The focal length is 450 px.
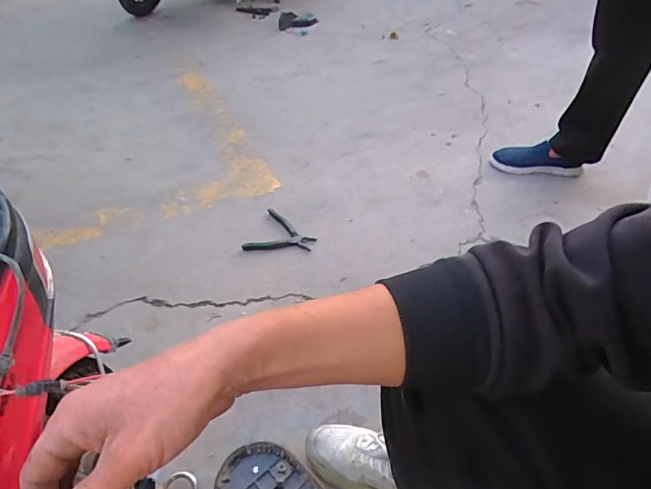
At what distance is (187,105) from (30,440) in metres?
1.383

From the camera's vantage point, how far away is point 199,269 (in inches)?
42.13

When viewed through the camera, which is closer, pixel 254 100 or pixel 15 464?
pixel 15 464

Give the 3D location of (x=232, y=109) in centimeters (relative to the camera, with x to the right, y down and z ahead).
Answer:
(-33.7, -48.3, 163.0)

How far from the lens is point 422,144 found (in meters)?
1.637

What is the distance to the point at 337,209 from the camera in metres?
1.289

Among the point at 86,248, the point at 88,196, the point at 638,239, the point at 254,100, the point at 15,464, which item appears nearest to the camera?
the point at 638,239

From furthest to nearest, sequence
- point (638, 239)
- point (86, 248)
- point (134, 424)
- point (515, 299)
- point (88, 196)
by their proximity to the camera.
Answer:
point (88, 196) > point (86, 248) > point (515, 299) > point (638, 239) > point (134, 424)

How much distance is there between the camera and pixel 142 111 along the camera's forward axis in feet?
5.137

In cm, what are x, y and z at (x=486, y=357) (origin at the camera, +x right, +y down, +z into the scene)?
(11.1, 7.8, 31.0)

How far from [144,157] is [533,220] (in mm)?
1165

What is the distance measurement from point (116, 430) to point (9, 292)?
14.7cm

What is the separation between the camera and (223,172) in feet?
4.412

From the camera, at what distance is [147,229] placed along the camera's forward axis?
1136mm

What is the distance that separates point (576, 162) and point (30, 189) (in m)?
1.578

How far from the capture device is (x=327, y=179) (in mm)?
1394

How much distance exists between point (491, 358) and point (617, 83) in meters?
1.275

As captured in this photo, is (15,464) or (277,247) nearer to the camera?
(15,464)

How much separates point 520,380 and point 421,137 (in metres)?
1.453

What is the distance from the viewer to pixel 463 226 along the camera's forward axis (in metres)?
1.285

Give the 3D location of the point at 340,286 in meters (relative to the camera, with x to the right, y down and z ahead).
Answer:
(0.034, 0.103, 1.088)

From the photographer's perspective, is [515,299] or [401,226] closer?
[515,299]

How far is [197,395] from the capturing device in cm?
24.5
